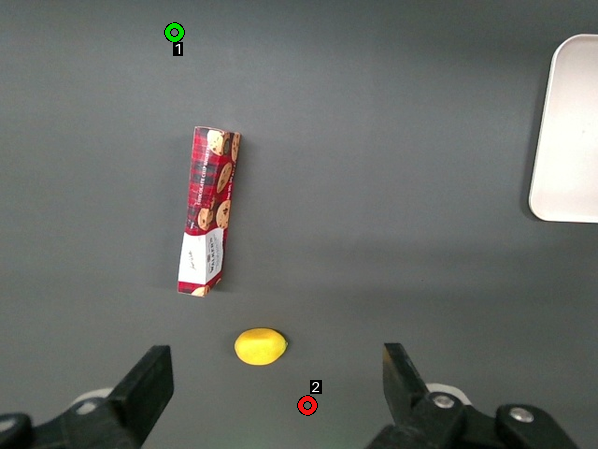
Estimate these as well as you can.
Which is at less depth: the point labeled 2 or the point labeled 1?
the point labeled 1
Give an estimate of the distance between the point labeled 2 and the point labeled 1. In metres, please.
That's roughly 0.628 meters.
